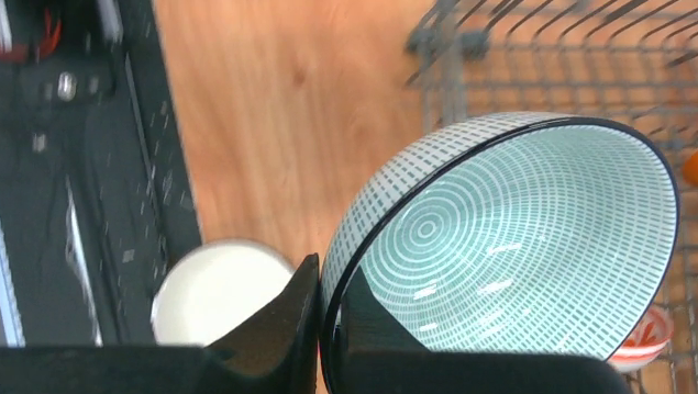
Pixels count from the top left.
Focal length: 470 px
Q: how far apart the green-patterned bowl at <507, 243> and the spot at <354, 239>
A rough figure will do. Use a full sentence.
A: distance from the green-patterned bowl at <507, 243> to the spot at <354, 239> is roughly 8 cm
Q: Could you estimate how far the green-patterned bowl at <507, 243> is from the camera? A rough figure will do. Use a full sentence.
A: The distance between the lens and the green-patterned bowl at <507, 243> is 17 cm.
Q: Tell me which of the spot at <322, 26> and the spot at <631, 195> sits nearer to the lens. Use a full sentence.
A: Looking at the spot at <322, 26> and the spot at <631, 195>, the camera sits closer to the spot at <631, 195>.
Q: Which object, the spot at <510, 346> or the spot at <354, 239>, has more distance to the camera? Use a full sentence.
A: Out of the spot at <510, 346> and the spot at <354, 239>, the one further from the camera is the spot at <510, 346>.
